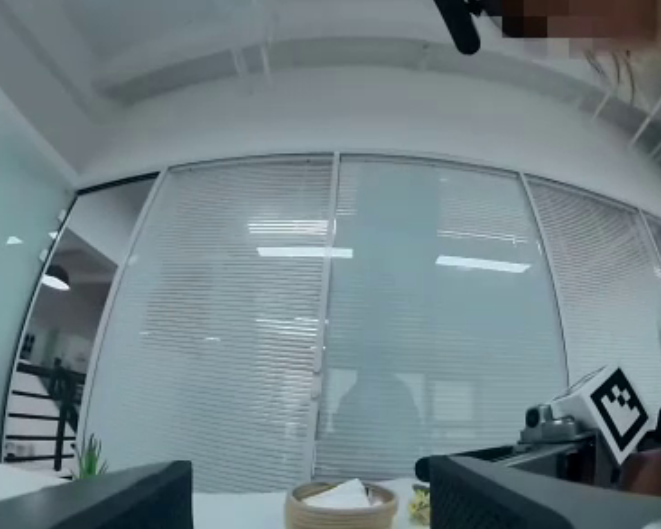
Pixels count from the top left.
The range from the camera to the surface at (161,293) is 1.18 metres.
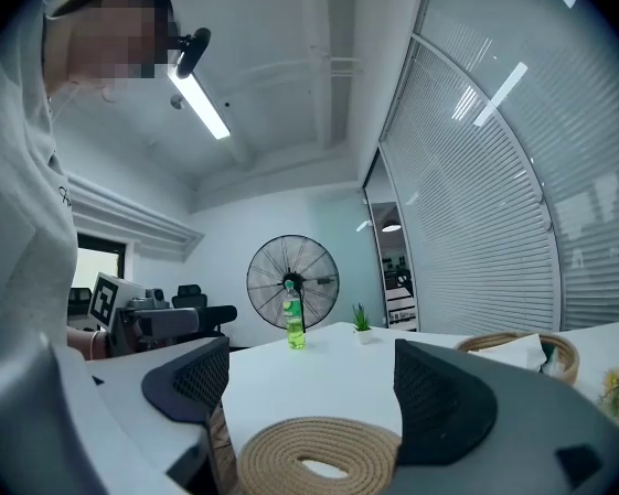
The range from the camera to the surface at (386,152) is 1.46 metres.
